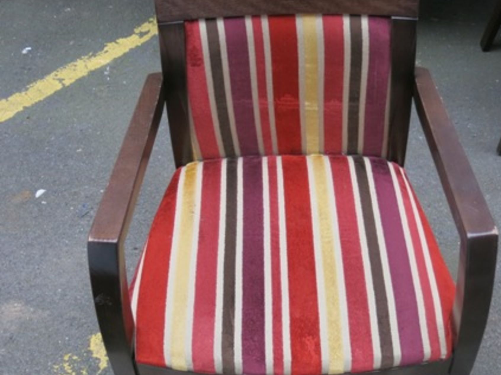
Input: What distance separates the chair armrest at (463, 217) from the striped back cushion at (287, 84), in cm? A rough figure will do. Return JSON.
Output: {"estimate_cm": 47}
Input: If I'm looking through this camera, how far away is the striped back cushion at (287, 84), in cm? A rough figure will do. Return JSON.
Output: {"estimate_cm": 188}
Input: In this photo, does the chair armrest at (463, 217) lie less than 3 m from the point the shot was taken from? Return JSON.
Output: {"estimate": true}
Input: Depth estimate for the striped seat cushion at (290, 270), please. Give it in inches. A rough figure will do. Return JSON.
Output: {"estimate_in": 69}
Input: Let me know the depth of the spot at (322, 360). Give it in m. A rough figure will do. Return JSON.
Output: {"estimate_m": 1.64}
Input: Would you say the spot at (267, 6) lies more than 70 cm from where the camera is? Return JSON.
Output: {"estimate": true}
